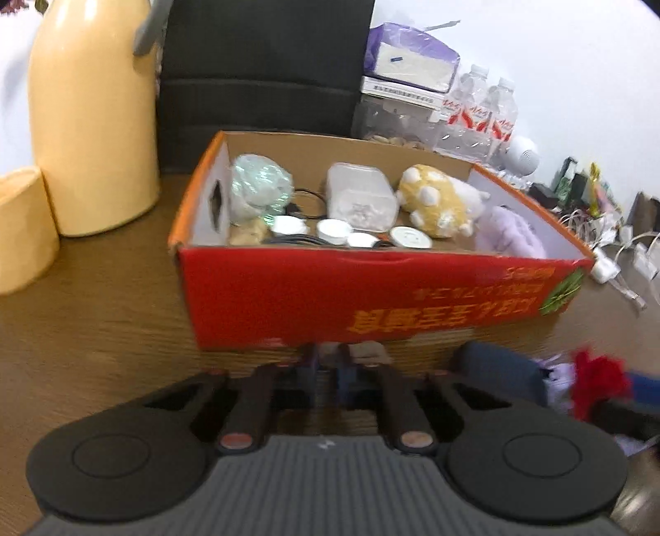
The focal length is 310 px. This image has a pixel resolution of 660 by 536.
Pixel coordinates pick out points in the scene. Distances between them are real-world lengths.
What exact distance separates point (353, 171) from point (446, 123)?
0.237 metres

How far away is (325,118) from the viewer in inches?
13.49

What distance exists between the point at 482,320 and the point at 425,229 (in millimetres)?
121

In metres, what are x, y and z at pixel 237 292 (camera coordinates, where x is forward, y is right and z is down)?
(0.133, -0.040, 0.008)

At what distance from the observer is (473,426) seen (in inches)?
2.34

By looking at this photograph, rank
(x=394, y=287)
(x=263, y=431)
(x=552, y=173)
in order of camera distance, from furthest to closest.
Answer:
1. (x=552, y=173)
2. (x=394, y=287)
3. (x=263, y=431)

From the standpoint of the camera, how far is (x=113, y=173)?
0.674ft

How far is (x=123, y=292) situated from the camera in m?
0.177

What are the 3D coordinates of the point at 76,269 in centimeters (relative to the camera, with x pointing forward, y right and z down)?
(18.3, -19.9, -0.4)

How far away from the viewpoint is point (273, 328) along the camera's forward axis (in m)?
0.153

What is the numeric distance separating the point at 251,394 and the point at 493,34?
0.613m

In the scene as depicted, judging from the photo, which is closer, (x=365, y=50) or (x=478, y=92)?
(x=365, y=50)

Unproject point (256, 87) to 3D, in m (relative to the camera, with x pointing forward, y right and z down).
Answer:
(0.309, -0.085, -0.221)

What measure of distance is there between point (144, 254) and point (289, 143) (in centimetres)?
18.0

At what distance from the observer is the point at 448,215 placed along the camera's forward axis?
0.270m

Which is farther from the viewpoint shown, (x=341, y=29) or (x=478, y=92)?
(x=478, y=92)

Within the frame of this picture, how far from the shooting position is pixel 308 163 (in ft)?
1.023

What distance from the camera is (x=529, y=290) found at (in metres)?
0.184

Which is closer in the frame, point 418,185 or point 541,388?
point 541,388

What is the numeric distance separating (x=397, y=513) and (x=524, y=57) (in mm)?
663

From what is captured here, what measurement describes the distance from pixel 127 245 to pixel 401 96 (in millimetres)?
314

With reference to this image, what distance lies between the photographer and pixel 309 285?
0.138m

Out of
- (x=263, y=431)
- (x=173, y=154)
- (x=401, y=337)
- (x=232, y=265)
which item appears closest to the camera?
(x=263, y=431)
